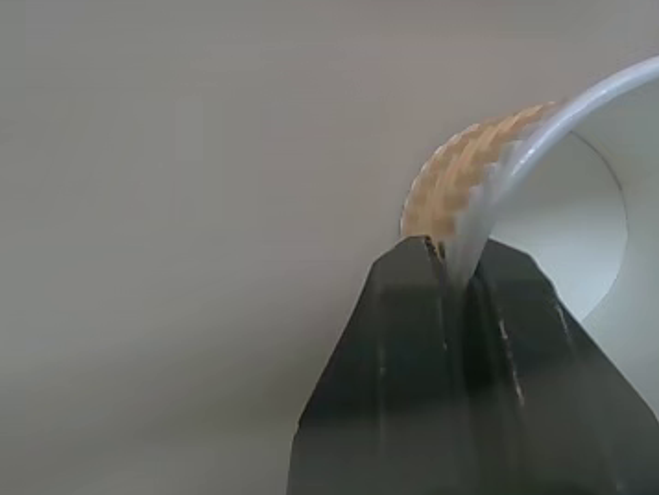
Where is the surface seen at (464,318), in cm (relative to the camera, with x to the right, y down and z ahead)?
(1.5, 0.8, 8.2)

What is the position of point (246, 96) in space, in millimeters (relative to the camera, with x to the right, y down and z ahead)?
(-17, -31, 150)

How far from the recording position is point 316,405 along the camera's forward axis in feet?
0.220

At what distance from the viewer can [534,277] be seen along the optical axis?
7.6cm

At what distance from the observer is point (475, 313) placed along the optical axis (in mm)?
79

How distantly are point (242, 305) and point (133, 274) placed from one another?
2.3cm

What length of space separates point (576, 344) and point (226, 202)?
0.319 feet

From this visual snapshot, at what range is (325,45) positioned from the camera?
0.154 meters

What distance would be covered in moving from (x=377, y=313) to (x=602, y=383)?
2.2 cm

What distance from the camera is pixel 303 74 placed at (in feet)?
0.505

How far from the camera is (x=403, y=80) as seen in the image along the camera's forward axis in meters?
0.163

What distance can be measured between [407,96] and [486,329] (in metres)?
0.099

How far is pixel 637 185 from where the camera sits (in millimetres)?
144

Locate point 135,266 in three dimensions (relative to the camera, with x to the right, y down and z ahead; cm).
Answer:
(-3.8, 0.4, 14.8)

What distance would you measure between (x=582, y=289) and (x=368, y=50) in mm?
71

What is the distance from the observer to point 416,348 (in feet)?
0.230

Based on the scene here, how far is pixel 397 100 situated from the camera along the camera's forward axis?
0.535ft

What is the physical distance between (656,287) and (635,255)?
0.47 inches
